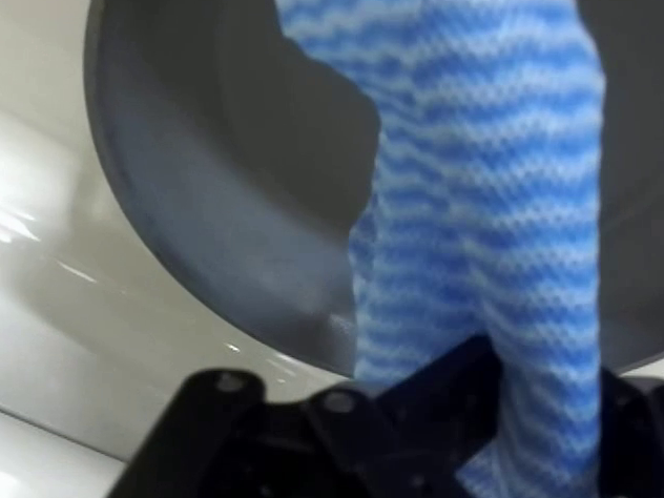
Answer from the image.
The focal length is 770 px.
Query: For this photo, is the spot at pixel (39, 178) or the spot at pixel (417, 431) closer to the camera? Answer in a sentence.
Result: When the spot at pixel (39, 178) and the spot at pixel (417, 431) are compared by distance to the camera, the closer is the spot at pixel (417, 431).
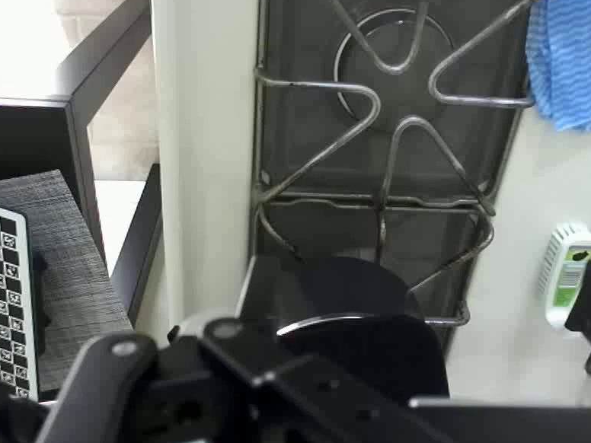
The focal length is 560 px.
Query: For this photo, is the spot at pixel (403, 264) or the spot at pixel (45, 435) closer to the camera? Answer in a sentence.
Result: When the spot at pixel (403, 264) and the spot at pixel (45, 435) are compared by distance to the camera, the closer is the spot at pixel (45, 435).
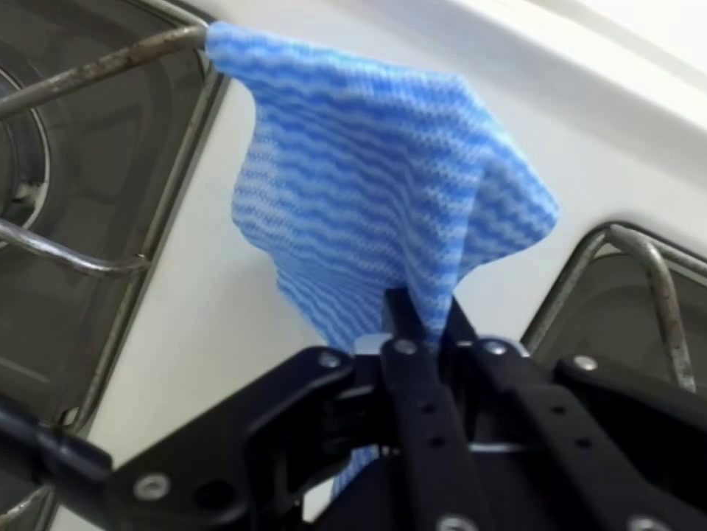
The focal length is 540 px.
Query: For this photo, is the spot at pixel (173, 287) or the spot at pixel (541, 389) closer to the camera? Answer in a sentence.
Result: When the spot at pixel (173, 287) and the spot at pixel (541, 389) are compared by distance to the camera, the closer is the spot at pixel (541, 389).
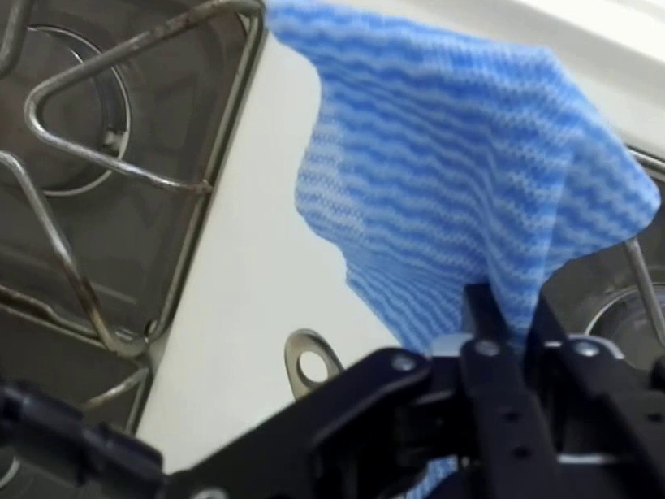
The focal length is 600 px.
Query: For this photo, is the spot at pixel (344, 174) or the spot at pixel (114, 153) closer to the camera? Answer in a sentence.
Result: When the spot at pixel (344, 174) and the spot at pixel (114, 153) are compared by distance to the camera, the closer is the spot at pixel (344, 174).
